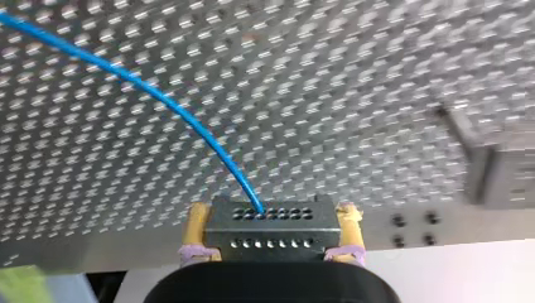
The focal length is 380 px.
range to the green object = 18.2 inches
